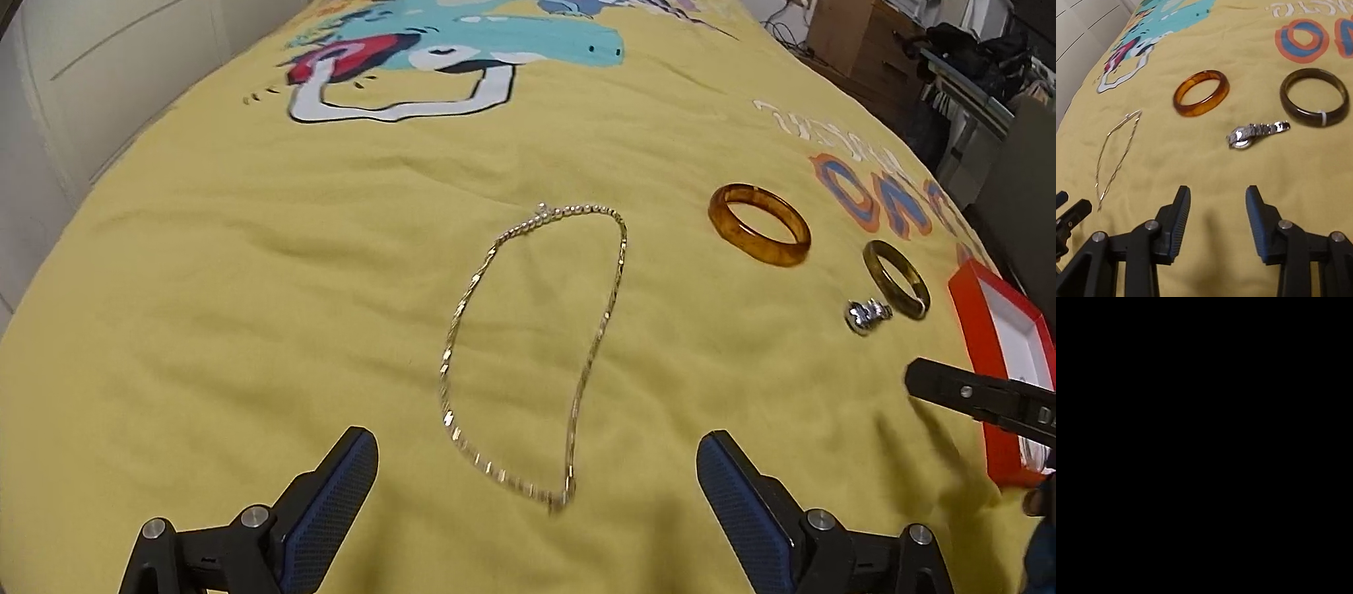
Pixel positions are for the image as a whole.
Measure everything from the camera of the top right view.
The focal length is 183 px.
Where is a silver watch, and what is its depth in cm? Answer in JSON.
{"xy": [1255, 133], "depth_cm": 16.6}
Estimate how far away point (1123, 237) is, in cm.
7.1
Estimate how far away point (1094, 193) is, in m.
0.24
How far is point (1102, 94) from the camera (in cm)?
41.6
